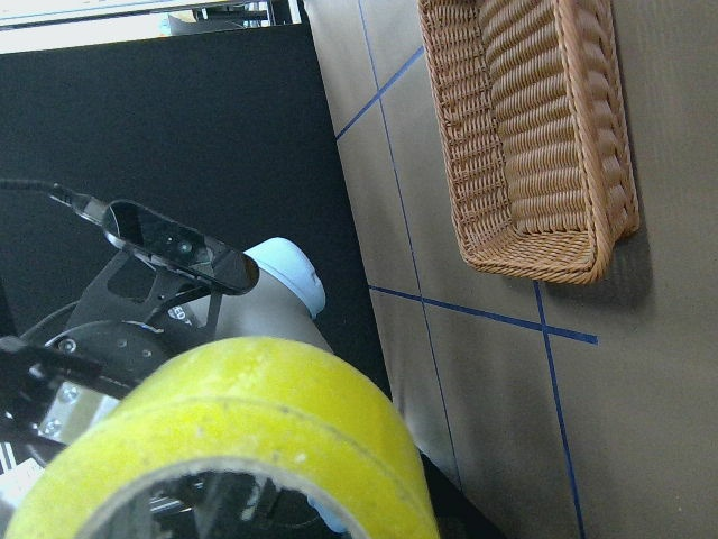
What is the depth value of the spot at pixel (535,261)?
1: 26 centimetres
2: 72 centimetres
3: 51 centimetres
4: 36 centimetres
3
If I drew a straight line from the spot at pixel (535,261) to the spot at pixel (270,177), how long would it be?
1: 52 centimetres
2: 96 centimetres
2
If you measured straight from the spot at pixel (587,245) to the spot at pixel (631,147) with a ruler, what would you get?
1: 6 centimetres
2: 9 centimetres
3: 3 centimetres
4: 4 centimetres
2
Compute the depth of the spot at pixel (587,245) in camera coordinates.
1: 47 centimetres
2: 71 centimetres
1
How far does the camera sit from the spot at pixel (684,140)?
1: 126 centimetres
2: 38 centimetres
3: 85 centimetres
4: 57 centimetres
2
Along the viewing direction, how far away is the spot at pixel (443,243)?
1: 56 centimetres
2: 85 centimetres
2
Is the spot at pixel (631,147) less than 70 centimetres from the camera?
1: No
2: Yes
2
